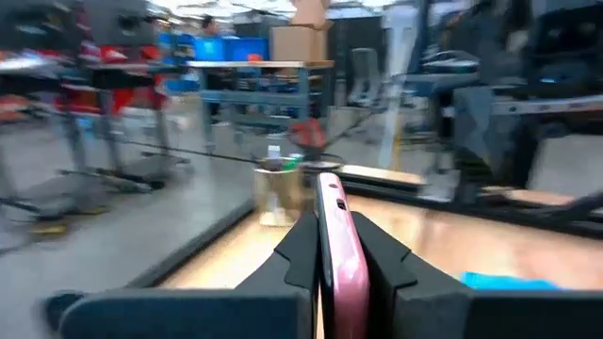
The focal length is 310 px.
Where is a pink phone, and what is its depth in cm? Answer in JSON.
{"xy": [344, 282], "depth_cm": 6.8}
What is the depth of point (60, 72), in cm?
224.5
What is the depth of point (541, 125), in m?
0.249
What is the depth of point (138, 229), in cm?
216.0
